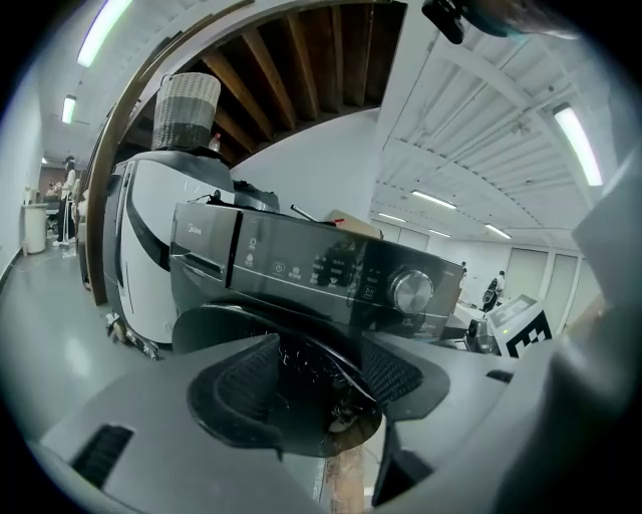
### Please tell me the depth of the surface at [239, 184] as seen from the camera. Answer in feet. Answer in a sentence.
The depth is 3.4 ft.

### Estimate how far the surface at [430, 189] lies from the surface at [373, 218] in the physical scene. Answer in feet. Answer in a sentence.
That's roughly 7.2 ft.

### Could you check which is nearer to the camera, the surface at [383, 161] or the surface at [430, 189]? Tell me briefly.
Going with the surface at [383, 161].

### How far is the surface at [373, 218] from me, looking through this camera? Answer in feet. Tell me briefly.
Approximately 16.4 ft.

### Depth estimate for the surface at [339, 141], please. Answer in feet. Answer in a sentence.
Its depth is about 4.7 ft.

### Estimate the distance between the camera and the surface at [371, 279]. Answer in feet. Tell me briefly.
About 0.7 ft from the camera.

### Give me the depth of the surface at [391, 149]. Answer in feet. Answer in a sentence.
It's roughly 6.9 ft from the lens.

